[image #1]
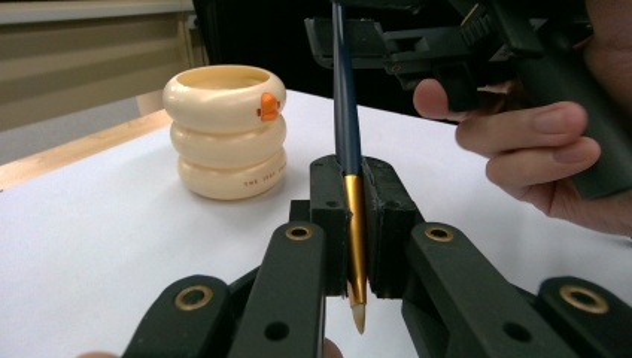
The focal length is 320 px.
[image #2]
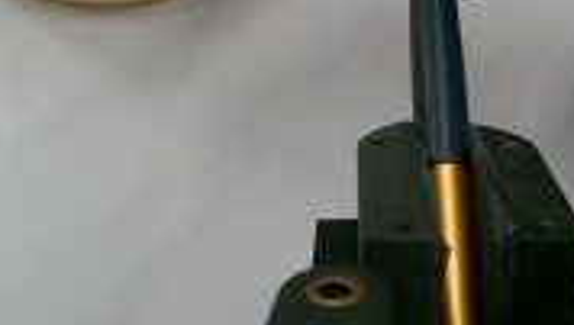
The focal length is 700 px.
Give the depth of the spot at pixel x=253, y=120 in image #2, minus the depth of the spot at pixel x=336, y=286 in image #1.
0.151 m
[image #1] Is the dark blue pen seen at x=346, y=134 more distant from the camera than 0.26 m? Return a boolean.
false
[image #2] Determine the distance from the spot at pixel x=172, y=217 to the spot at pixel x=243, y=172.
0.026 m
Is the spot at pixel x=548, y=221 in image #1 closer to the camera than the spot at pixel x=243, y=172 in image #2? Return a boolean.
false
